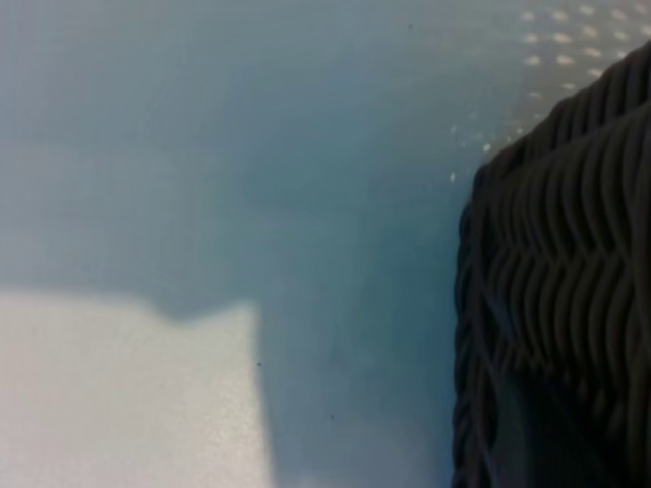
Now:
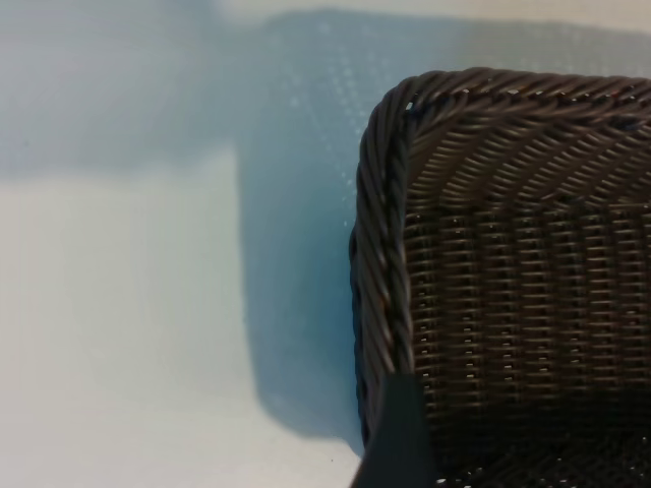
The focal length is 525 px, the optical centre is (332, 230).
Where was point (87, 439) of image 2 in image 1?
out of view
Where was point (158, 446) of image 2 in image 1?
out of view
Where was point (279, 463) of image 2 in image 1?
out of view
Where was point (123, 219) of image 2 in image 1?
out of view
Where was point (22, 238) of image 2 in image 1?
out of view
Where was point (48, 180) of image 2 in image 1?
out of view
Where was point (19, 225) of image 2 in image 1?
out of view
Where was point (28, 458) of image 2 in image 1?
out of view
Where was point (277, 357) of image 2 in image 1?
out of view
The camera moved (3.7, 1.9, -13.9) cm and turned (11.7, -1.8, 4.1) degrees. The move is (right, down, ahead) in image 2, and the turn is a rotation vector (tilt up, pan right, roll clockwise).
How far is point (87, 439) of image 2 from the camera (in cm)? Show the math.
Same point in image 1: out of view, so can't triangulate
Estimated depth ≈ 19.4 cm
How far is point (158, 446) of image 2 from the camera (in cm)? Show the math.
Same point in image 1: out of view, so can't triangulate
Estimated depth ≈ 20.1 cm
